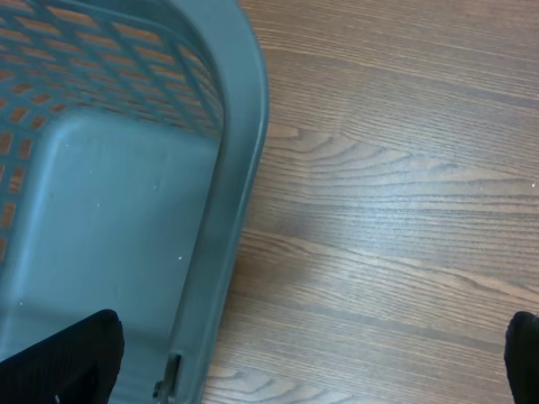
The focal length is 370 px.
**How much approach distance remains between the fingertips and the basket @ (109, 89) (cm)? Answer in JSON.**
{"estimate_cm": 25.5}

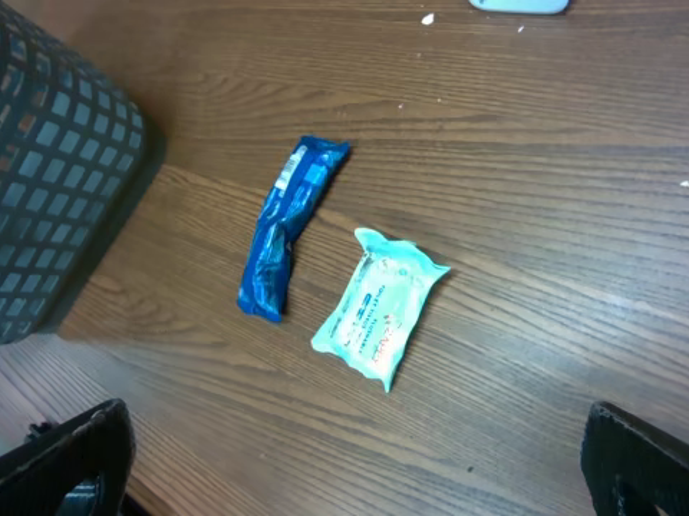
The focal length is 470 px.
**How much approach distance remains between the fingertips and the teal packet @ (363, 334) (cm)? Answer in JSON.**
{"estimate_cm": 25.8}

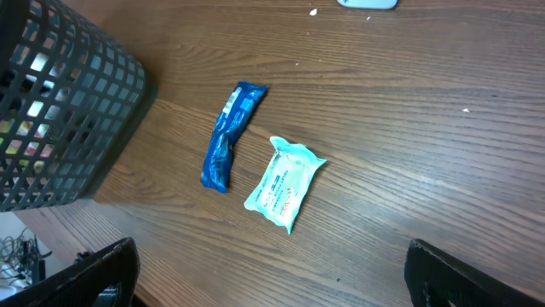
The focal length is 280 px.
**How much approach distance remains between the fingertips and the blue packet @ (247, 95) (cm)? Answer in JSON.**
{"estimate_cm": 37.2}

